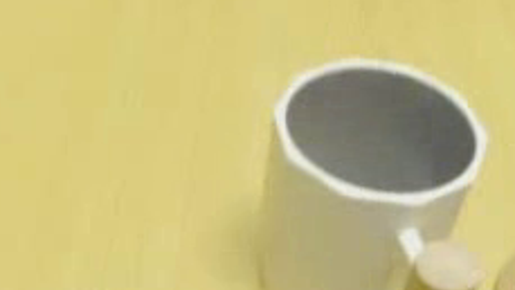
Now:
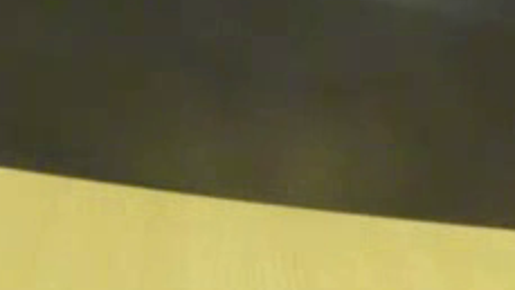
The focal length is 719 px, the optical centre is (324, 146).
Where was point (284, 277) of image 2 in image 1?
out of view
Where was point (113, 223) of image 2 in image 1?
out of view
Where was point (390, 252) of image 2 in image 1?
out of view
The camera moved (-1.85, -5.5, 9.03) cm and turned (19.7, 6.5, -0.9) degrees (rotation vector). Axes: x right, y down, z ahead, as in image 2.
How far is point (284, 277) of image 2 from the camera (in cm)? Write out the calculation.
Same point in image 1: out of view, so can't triangulate
Depth ~ 49.0 cm
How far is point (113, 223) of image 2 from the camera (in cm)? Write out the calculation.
Same point in image 1: out of view, so can't triangulate
Depth ~ 50.5 cm
